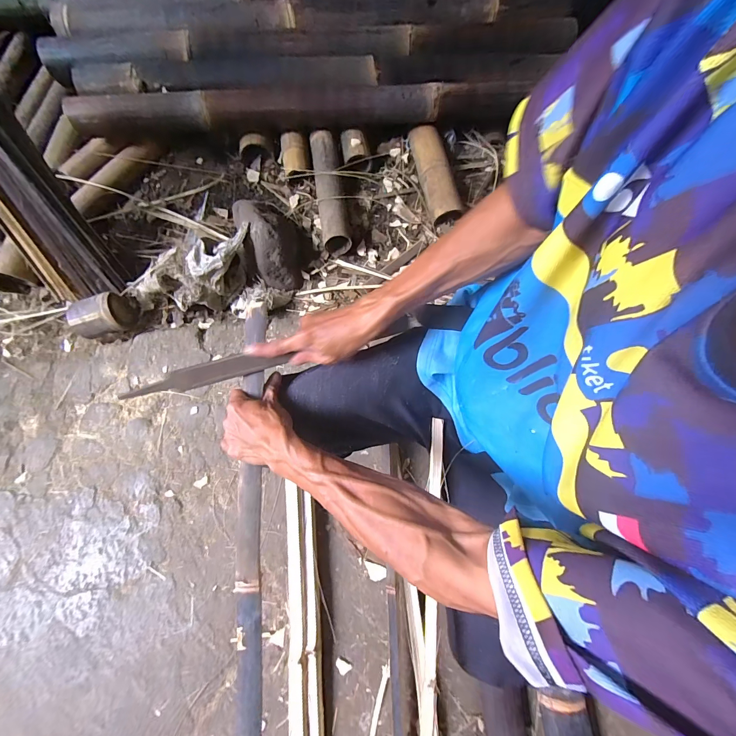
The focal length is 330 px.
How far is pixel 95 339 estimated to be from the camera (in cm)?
72.8

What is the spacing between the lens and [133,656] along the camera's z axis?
0.569 meters

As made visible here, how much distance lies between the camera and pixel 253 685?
0.352m

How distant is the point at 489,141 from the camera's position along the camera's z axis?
2.742 feet

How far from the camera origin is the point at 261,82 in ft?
2.349

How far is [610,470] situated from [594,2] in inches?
44.85

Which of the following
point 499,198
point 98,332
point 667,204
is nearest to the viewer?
point 667,204

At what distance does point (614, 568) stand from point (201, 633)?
68.3 centimetres

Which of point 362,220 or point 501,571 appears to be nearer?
point 501,571

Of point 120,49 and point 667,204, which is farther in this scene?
point 120,49

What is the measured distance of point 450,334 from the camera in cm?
41.0

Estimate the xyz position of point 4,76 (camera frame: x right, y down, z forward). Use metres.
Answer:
(-0.870, -0.698, 0.796)

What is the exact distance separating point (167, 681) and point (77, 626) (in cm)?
18.6

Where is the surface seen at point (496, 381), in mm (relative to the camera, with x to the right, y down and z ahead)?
(125, 13, 322)

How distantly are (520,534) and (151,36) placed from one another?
1111mm

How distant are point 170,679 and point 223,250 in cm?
77.1

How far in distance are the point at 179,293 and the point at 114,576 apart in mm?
562

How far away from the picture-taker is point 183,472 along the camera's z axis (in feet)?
2.138

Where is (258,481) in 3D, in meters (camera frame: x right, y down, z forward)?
(-0.129, 0.134, 0.391)

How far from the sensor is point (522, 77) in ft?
2.427

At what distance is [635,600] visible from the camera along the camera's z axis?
6.20 inches

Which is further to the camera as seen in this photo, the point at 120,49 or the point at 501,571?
the point at 120,49

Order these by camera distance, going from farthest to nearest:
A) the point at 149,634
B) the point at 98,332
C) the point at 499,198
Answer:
the point at 98,332 > the point at 149,634 > the point at 499,198
